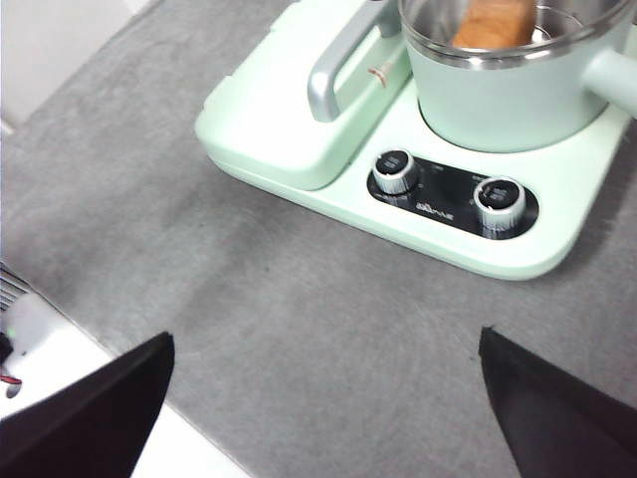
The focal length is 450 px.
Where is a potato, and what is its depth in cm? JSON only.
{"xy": [495, 22], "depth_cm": 30.7}
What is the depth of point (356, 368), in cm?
35.3
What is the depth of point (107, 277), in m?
0.497
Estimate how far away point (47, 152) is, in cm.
68.1
